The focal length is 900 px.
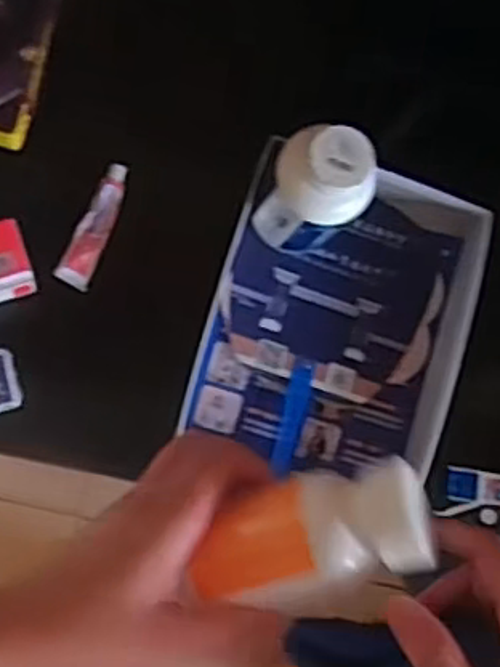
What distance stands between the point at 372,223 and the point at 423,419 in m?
0.171

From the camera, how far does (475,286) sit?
751 mm

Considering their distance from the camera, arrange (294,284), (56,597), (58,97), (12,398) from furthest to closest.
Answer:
(58,97), (294,284), (12,398), (56,597)

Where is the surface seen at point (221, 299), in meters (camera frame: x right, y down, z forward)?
(-0.024, -0.028, 0.756)

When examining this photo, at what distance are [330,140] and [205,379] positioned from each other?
0.224 m

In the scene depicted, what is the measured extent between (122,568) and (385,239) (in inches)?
19.74

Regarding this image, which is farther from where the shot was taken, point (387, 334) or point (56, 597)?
point (387, 334)

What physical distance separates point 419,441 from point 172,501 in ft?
1.376

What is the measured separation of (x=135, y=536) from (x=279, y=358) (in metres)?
0.413

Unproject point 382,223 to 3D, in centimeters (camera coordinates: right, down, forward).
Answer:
(11.2, -9.2, 78.5)

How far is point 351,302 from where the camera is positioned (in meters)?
0.775

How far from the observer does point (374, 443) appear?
761 mm

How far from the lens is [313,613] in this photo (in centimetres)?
36.6

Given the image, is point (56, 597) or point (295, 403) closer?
point (56, 597)

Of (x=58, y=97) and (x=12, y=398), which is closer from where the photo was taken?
(x=12, y=398)

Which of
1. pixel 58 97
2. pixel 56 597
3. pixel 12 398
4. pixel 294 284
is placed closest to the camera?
pixel 56 597

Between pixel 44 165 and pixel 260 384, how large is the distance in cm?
31.1

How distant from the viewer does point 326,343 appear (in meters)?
0.764

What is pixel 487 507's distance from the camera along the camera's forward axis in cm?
77.1

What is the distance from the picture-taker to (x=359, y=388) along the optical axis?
75.5 centimetres

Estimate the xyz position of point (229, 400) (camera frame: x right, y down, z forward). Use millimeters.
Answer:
(-17, 56, 750)

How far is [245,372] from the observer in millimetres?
752

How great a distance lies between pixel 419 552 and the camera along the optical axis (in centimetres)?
35.0
